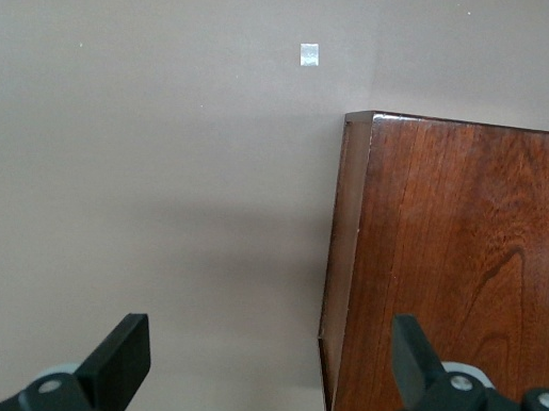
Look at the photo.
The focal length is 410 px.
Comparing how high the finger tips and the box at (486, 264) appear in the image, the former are lower.
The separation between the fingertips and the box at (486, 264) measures 11.9 inches.
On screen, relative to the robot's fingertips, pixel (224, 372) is lower.
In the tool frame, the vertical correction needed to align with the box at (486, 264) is 1.8 inches down.
